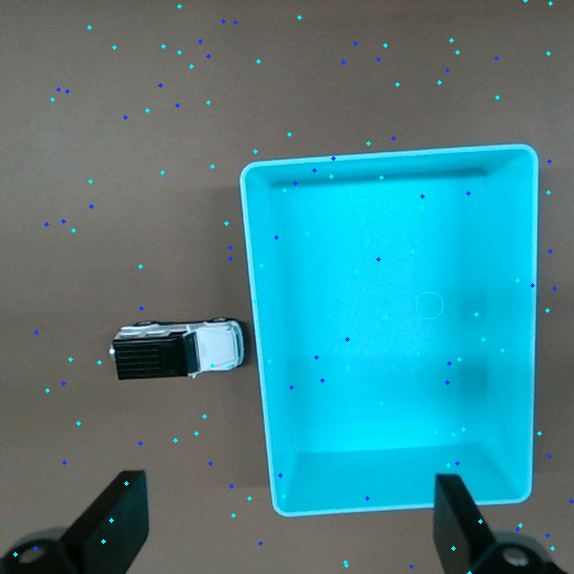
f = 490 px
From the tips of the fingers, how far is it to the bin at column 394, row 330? 12.1 inches
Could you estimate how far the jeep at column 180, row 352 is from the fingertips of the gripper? 10.6 inches
